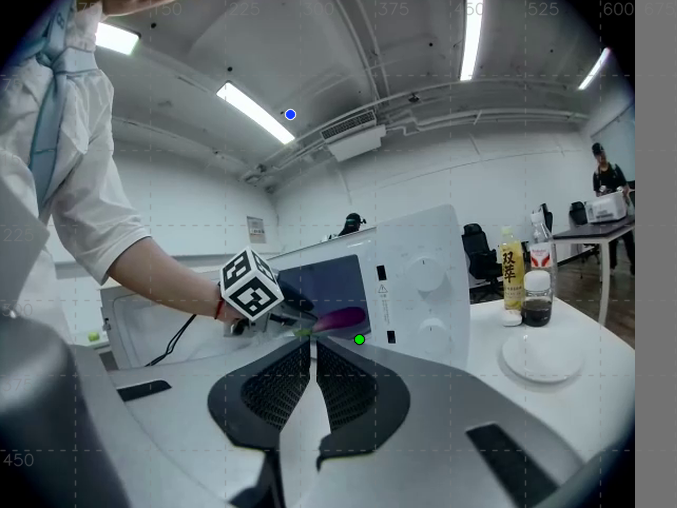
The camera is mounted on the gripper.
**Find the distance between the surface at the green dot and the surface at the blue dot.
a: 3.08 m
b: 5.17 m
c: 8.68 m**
a

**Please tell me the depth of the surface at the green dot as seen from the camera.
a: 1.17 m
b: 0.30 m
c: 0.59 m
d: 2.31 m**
b

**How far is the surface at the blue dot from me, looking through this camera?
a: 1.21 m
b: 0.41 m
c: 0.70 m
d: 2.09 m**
d

